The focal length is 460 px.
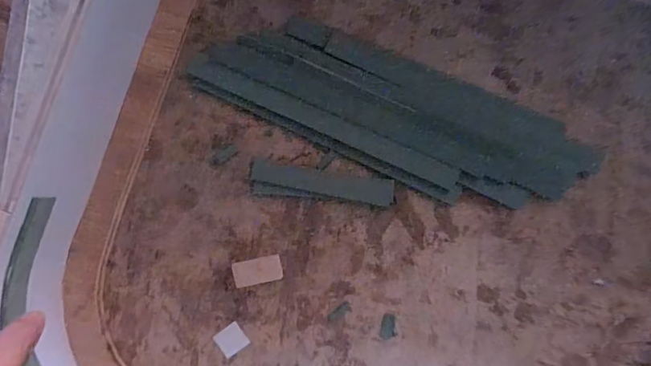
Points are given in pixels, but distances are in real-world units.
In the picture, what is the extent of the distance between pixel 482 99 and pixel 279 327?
26.2 centimetres

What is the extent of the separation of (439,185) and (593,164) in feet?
0.424

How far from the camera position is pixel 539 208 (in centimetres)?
38.3

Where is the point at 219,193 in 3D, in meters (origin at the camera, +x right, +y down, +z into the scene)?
(-0.094, 0.010, 0.402)

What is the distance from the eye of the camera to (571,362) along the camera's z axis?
1.272ft

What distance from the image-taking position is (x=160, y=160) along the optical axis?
40.2 cm

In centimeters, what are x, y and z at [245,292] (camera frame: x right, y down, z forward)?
(-7.0, 9.6, 39.9)

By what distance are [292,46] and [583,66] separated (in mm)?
248

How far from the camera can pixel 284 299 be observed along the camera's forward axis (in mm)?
397

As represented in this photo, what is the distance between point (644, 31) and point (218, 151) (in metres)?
0.365

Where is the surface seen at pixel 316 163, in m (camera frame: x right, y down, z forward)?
(-0.008, -0.017, 0.396)

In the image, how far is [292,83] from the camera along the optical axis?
15.47 inches

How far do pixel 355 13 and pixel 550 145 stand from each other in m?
0.199

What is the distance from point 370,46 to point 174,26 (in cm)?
17.0

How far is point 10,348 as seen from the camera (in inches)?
12.00

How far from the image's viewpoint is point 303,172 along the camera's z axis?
39.7 centimetres

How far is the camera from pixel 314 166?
1.300 feet

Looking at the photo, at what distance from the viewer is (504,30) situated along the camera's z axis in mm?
385
